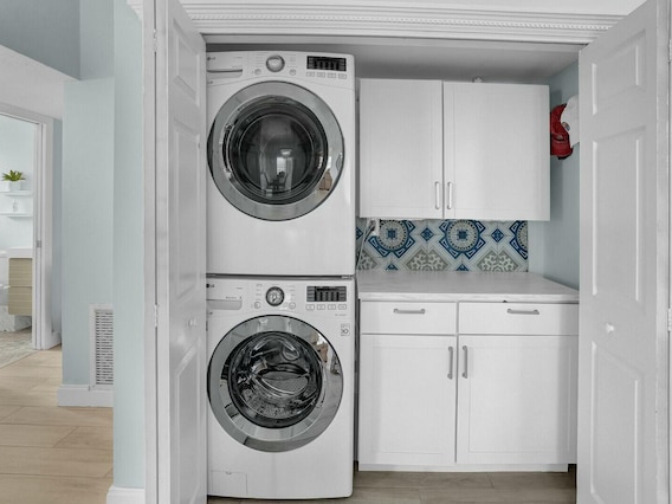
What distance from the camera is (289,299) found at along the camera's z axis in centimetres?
233

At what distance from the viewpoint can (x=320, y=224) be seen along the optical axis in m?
2.33

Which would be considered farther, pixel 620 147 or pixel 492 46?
pixel 492 46

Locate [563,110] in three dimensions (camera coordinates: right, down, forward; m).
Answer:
(1.13, -0.70, 2.77)

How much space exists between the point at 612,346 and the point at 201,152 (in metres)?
1.66

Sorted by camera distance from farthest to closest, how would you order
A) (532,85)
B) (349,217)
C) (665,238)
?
(532,85) > (349,217) > (665,238)

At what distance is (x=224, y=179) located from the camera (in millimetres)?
2317

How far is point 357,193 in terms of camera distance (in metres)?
3.04

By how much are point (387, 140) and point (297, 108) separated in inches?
25.3

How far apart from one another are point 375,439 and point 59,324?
3626 mm

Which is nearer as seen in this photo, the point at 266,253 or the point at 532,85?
the point at 266,253

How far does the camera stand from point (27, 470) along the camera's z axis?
269 centimetres

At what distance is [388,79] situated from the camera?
110 inches

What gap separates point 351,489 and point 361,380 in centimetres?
46

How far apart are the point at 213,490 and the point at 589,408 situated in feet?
5.11

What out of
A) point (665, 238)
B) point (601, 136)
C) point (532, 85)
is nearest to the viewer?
point (665, 238)

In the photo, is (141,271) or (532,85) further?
(532,85)

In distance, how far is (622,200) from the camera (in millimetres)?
1842

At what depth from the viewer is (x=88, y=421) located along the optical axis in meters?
3.34

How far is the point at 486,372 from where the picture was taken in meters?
2.51

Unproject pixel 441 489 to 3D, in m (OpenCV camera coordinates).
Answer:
(0.47, 1.04, 2.47)

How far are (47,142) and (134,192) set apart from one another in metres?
3.07

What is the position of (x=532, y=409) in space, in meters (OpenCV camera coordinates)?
(0.89, 0.71, 2.52)
